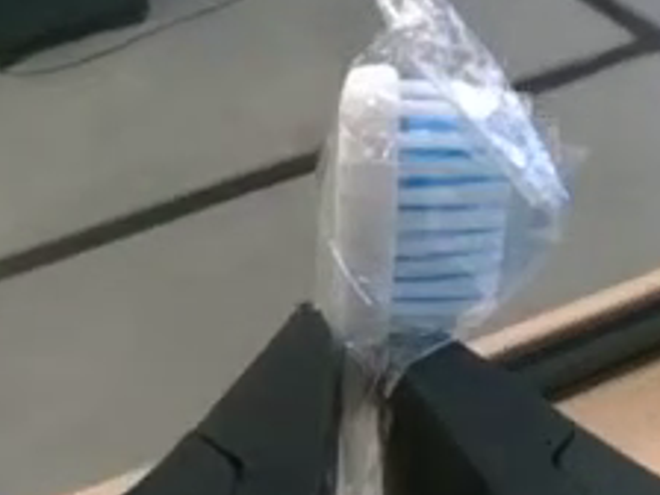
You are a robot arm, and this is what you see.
Between point x=1, y=284 and point x=36, y=4, the one that comes first in depth is point x=1, y=284.
Of the two, point x=593, y=366 and point x=66, y=484, the farther is point x=66, y=484.
Out of point x=75, y=402 and point x=413, y=316, the one further from the camera is point x=75, y=402.
From the viewpoint of this photo, point x=110, y=201 is 2.17 m away.
